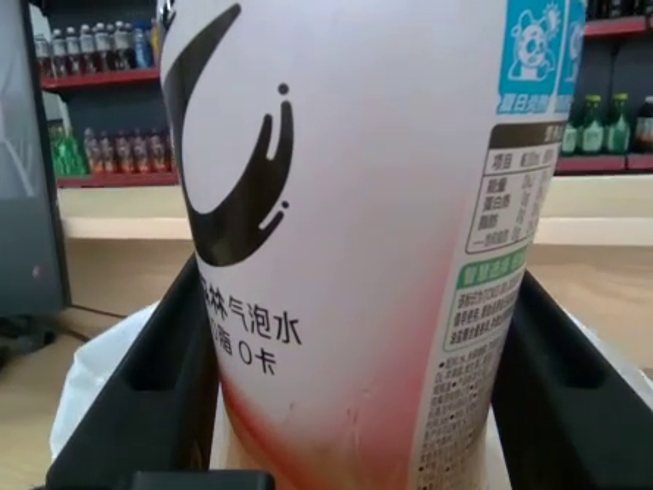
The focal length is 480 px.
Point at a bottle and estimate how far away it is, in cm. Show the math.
Position in the image: (617, 122)
Endpoints: (617, 94), (617, 153)
Apparent size = 153 - 94 = 59 px
Actual size ~ 19.3 cm
Distance = focal length * actual size / apparent size = 480 * 19.3 / 59 = 157.0 cm
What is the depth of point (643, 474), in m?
0.064
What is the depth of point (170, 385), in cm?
8.5
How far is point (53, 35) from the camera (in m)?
1.770
